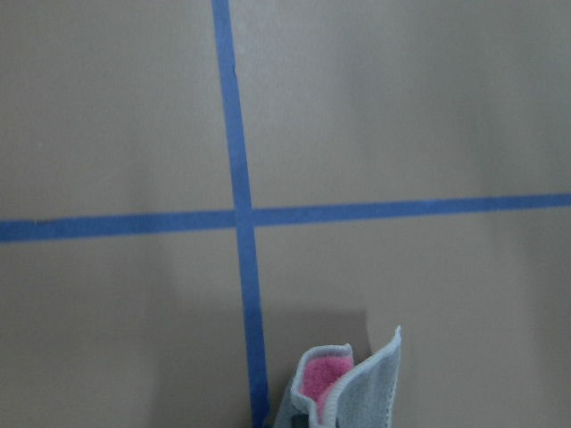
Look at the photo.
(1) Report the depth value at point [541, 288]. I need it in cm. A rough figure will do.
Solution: 29 centimetres.
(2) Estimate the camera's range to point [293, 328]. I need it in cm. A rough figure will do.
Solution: 23 centimetres.
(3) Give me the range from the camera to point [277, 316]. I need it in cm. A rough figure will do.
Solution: 22 centimetres.
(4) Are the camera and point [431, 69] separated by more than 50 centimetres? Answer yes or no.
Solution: No.
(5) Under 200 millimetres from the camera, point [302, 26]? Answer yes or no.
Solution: No.
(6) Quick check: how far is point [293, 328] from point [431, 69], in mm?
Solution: 203 millimetres.
